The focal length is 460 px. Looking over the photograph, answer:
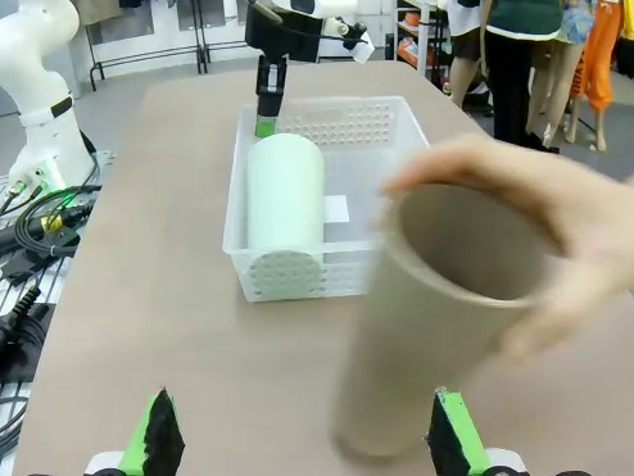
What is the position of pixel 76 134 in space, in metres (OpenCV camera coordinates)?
(-0.482, -0.216, 0.840)

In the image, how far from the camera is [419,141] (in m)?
0.520

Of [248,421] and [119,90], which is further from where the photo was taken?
[119,90]

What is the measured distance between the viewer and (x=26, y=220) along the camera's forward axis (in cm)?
74.2

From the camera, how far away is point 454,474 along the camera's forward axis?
101 mm

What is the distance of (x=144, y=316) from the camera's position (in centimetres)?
41.3

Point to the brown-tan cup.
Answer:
[426,322]

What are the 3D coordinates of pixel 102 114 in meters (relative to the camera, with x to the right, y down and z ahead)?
(-1.527, -0.900, 3.022)

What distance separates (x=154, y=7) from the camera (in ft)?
11.113

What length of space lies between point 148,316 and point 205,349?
0.244 ft

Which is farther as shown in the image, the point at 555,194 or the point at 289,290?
the point at 289,290

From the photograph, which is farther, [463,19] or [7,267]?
[463,19]

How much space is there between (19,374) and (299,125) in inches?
19.60

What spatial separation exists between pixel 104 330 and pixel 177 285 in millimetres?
86

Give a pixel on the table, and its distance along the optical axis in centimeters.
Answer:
(184, 362), 37.0 centimeters

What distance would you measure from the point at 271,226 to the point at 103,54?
3962mm

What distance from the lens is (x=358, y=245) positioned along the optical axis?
0.386 meters

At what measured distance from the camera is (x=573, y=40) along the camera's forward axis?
5.818ft

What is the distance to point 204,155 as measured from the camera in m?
0.668
